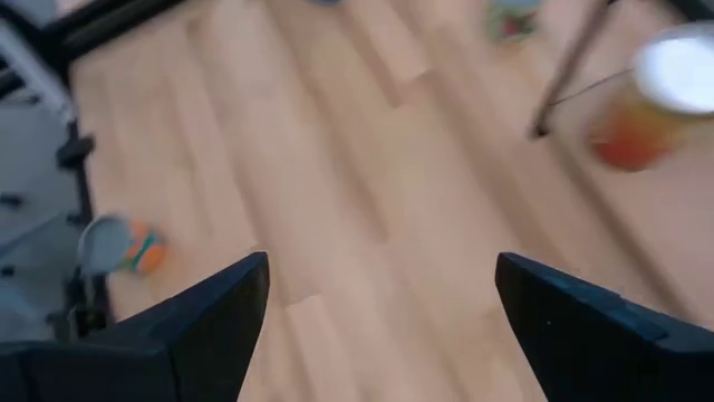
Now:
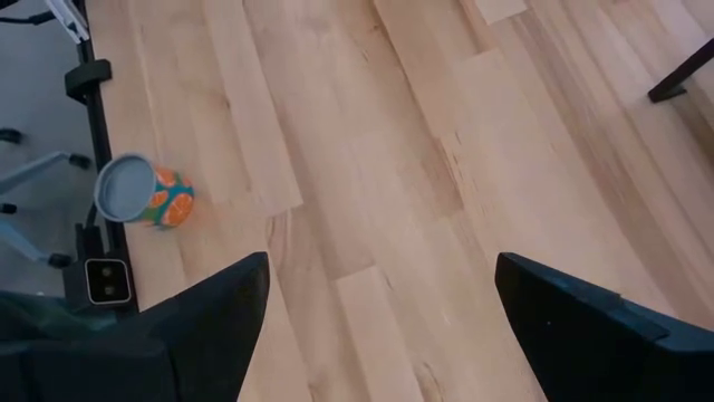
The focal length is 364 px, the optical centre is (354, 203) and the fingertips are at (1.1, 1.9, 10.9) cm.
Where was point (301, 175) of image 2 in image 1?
[256, 220]
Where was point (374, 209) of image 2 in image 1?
[317, 244]
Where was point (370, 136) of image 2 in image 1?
[313, 183]
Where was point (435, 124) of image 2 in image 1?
[363, 170]
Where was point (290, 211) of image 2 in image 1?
[247, 251]
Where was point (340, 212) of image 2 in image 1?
[289, 249]
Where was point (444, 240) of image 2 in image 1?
[376, 268]
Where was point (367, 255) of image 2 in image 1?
[312, 285]
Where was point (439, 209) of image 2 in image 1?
[370, 241]
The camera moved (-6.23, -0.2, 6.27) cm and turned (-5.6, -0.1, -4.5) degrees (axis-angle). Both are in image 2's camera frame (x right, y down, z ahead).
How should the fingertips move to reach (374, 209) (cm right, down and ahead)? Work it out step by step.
Same point in image 1: (317, 244)
Lens distortion: small
With the camera's turn undone = (317, 244) rotated by (5.6, 0.1, 4.5) degrees = (316, 205)
Disparity in x = 316 − 374 = -58 px
Pixels from centre = 316 − 354 = -38 px
Depth = (focal length × move right − pixels from centre × move ahead) / disparity = (364 × (-6.23) − (-38) × 6.27) / (-58) = (-2267.72 − (-238.26)) / (-58) = -2029.46 / (-58) = 35.0 cm
Right of the camera = (x − centre x) × depth / focal length = (374 − 354) × 35.0 / 364 = 1.9 cm
Down from the camera = (y − centre y) × depth / focal length = (209 − 203) × 35.0 / 364 = 0.6 cm
Offset = (right, down, depth) − fingertips = (1.9, 0.6, 35.0) − (1.1, 1.9, 10.9) = (0.8, -1.3, 24.1) cm
Is that point where the fingertips would close? no
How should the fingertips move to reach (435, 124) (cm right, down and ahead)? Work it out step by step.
Same point in image 1: (363, 170)
Lens distortion: small
With the camera's turn undone = (363, 170) rotated by (5.6, 0.1, 4.5) degrees = (368, 135)
Disparity in x = 368 − 435 = -67 px
Pixels from centre = 368 − 354 = 14 px
Depth = (focal length × move right − pixels from centre × move ahead) / disparity = (364 × (-6.23) − 14 × 6.27) / (-67) = (-2267.72 − 87.78) / (-67) = -2355.5 / (-67) = 35.2 cm
Right of the camera = (x − centre x) × depth / focal length = (435 − 354) × 35.2 / 364 = 7.8 cm
Down from the camera = (y − centre y) × depth / focal length = (124 − 203) × 35.2 / 364 = -7.6 cm
Offset = (right, down, depth) − fingertips = (7.8, -7.6, 35.2) − (1.1, 1.9, 10.9) = (6.7, -9.5, 24.3) cm
Is that point where the fingertips would close? no
